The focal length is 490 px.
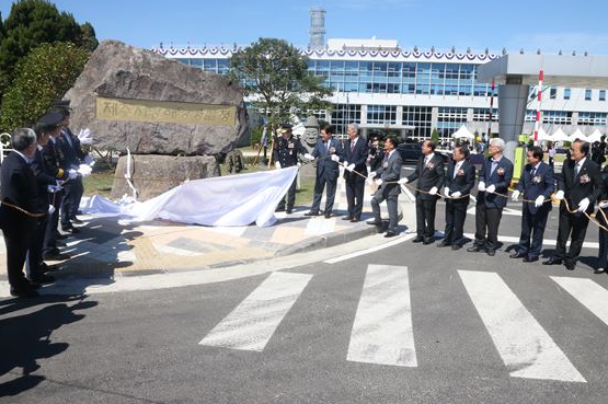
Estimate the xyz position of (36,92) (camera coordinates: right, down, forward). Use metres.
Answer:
(-12.08, -4.96, 22.23)

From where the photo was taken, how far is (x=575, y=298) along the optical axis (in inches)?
248

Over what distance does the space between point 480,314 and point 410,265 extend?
2.11m

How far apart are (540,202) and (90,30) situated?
4119cm

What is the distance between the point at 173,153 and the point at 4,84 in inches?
952

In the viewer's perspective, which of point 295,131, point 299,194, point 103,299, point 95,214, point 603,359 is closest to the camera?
point 603,359

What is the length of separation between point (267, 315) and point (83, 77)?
8.45 m

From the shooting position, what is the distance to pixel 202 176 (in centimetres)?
1141

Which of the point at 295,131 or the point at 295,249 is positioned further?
the point at 295,131

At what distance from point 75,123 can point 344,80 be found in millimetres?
59001

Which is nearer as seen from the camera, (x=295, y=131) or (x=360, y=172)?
(x=360, y=172)

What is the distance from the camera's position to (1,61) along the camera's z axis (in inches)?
1172

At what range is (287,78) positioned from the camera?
39.5 meters

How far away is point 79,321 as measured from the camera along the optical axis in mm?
5098

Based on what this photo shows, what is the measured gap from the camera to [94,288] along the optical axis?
6212 mm

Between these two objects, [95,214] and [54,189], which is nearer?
[54,189]

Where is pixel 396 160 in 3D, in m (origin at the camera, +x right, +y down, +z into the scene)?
(1.80, -0.82, 9.58)

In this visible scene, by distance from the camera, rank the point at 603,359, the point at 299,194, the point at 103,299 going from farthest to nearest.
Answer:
the point at 299,194 → the point at 103,299 → the point at 603,359

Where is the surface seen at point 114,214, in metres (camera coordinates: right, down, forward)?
(-3.86, 0.24, 10.05)

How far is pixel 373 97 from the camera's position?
221ft

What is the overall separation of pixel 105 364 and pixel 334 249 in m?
5.00

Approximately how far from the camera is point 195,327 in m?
4.99

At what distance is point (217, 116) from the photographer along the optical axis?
11543 millimetres
